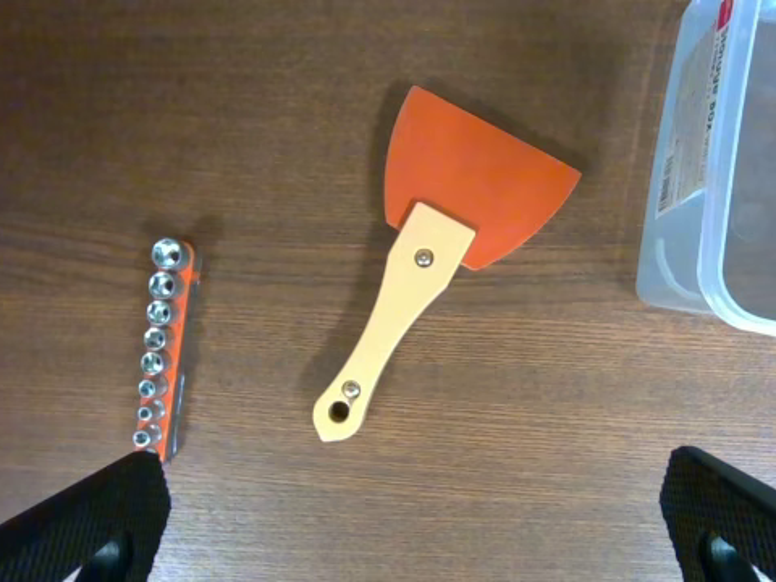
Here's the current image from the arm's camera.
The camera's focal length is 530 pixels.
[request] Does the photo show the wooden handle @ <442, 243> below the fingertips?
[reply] no
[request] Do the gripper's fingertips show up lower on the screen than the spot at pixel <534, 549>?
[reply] no
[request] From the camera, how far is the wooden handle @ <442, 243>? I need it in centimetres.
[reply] 26.4
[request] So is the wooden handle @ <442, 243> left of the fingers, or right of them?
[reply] right
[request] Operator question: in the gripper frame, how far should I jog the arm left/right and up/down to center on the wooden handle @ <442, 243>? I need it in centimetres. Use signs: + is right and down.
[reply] (1.2, 2.2)
